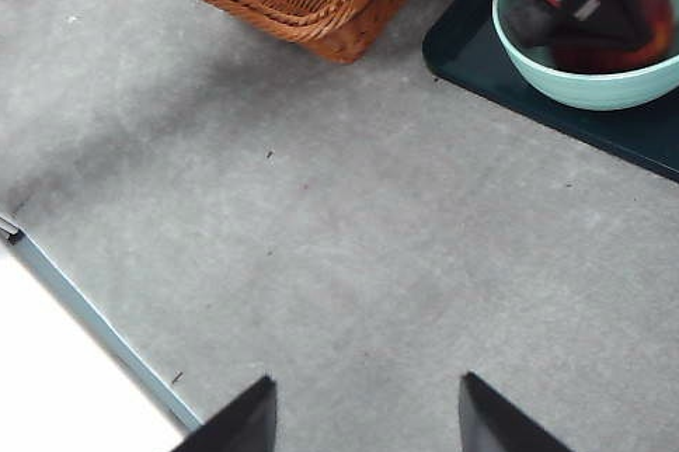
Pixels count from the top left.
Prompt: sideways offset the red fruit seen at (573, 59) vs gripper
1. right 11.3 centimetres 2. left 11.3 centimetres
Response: 1

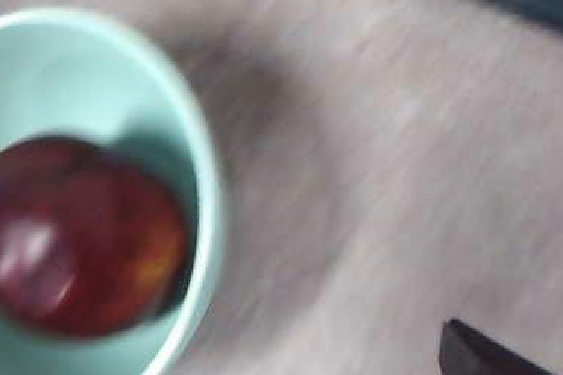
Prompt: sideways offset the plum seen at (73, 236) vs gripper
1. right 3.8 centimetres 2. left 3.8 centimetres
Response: 2

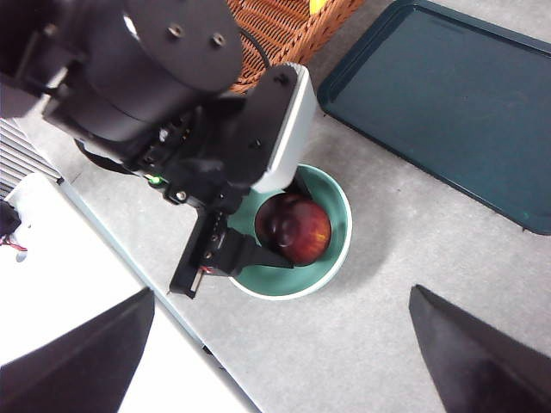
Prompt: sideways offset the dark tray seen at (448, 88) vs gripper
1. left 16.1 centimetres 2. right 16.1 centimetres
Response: 2

